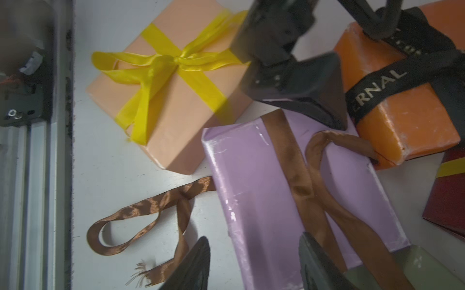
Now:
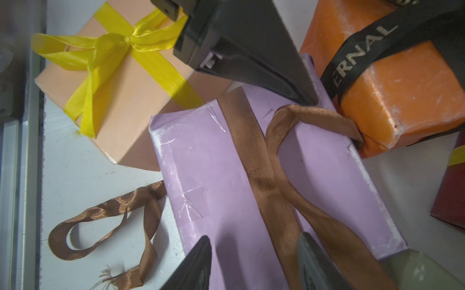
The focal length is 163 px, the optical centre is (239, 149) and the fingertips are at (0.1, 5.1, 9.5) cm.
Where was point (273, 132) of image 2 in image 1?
[311, 150]
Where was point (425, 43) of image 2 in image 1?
[425, 84]
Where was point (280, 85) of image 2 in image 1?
[318, 114]
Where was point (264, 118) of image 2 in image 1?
[301, 137]
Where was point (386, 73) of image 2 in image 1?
[396, 106]
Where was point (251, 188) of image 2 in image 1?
[291, 193]
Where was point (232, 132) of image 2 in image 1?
[275, 147]
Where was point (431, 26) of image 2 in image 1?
[431, 73]
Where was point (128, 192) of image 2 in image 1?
[159, 194]
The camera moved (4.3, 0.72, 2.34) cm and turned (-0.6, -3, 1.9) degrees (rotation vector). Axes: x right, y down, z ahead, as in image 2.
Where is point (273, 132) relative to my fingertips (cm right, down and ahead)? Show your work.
Same point in image 1: (311, 150)
Lens distortion: small
Corrected for the turn = (311, 150) rotated by (0.6, 3, -1.9) degrees = (321, 146)
Disparity in x = 321 - 273 = 48 px
Pixels from centre = 321 - 239 = 82 px
Depth = (focal length · move right - pixels from centre · move ahead) / disparity = (163 · 4.3 - 82 · 2.34) / 48 = (700.9 - 191.88) / 48 = 509.02 / 48 = 10.6 cm
Right of the camera = (x - centre x) · depth / focal length = (273 - 239) · 10.6 / 163 = 2.2 cm
Down from the camera = (y - centre y) · depth / focal length = (132 - 149) · 10.6 / 163 = -1.1 cm
Offset = (right, down, depth) - fingertips = (2.2, -1.1, 10.6) - (0.1, 5.1, 9.5) = (2.1, -6.2, 1.1) cm
If I closed now, would that point be between the fingertips? no
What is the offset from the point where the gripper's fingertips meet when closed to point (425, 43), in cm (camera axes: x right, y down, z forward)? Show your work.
Same point in image 1: (425, 84)
Lens distortion: small
Corrected for the turn = (425, 84) rotated by (0.6, 3, -1.9) degrees = (444, 71)
Disparity in y = 71 - 43 = 28 px
Pixels from centre = 71 - 149 = -78 px
Depth = (focal length · move down - pixels from centre · move ahead) / disparity = (163 · 0.72 - (-78) · 2.34) / 28 = (117.36 - (-182.52)) / 28 = 299.88 / 28 = 10.7 cm
Right of the camera ≈ 12.2 cm
Down from the camera ≈ -6.6 cm
Offset = (right, down, depth) - fingertips = (12.2, -6.6, 10.7) - (0.1, 5.1, 9.5) = (12.1, -11.7, 1.2) cm
If I closed now, would that point be between the fingertips? no
